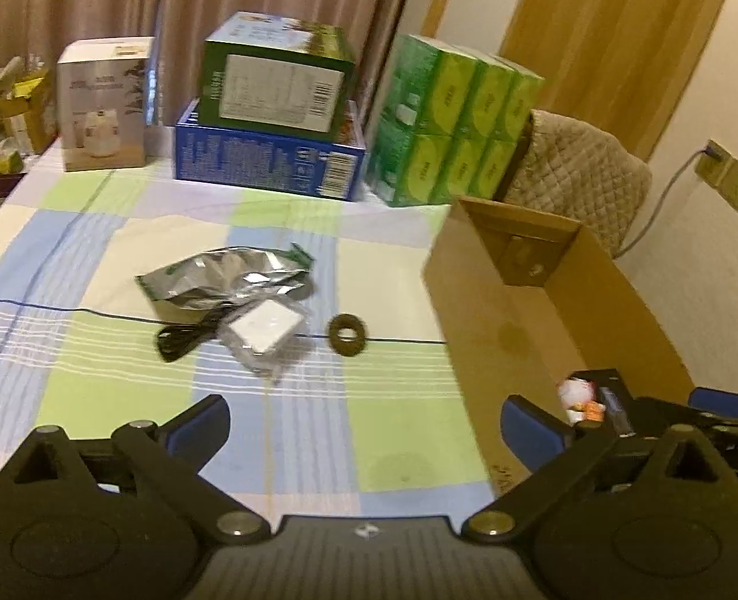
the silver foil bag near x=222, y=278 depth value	43.3 centimeters
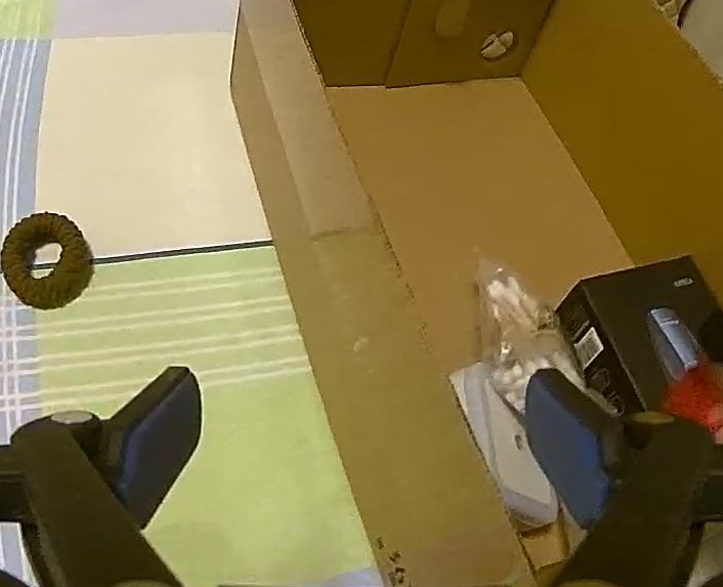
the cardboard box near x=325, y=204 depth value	29.3 centimeters
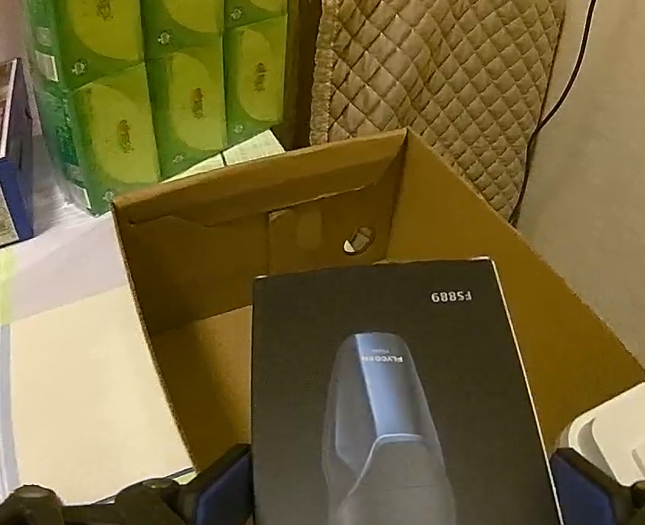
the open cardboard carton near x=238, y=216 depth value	37.4 centimeters
